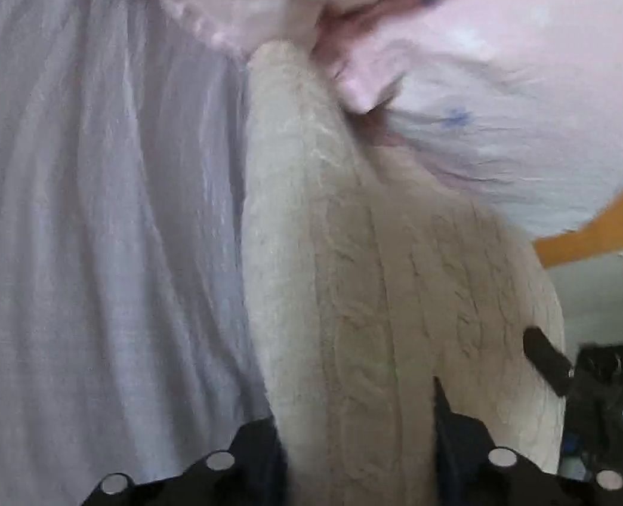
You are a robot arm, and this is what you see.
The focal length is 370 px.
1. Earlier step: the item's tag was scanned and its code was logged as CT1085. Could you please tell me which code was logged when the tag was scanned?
CT1085
2. Quick sanity check: pixel (157, 415) more than 7 cm out from the camera?
Yes.
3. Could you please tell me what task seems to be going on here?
Handling a cream knitted fabric item
4. Looking at this photo, is pixel (509, 505) farther from the camera than pixel (95, 384)?
No.
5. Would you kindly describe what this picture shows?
A cream cable-knit fabric item lies between black gripper parts, with a grey cloth on the left and pale pink and white fabric at the top.
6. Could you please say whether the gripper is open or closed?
It looks open
7. Where along the depth axis is pixel (421, 459), counting from the camera (centimeters)?
Roughly 8.5 cm from the viewpoint.
8. Give the depth of the spot at (513, 89) relative to the camera. Use centimeters.
Estimated at 23.9 cm.
